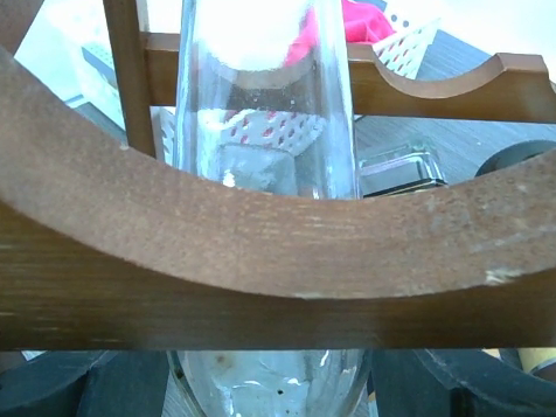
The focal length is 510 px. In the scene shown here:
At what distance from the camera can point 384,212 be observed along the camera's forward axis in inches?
2.38

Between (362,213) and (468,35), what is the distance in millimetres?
638

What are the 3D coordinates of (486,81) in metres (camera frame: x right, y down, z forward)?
(0.114, -0.069, 0.278)

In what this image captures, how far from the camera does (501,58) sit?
0.28 m

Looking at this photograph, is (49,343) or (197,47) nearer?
(49,343)

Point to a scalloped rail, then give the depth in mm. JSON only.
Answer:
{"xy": [257, 233], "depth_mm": 58}

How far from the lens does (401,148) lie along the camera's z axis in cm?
31.8

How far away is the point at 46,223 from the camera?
0.05 m

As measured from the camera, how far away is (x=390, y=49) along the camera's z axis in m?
0.44

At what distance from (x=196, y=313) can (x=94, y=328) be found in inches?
0.55

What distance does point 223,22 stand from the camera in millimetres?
115

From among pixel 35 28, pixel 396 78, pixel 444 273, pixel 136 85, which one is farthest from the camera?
pixel 35 28

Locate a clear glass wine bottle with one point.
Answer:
(269,69)

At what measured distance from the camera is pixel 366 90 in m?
0.28

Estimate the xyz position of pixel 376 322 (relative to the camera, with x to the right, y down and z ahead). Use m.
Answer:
(0.012, 0.014, 0.060)

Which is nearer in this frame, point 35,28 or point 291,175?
point 291,175

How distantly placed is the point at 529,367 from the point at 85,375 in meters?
0.27

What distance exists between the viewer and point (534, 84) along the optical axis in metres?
0.28

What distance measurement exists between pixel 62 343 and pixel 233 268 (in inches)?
1.08
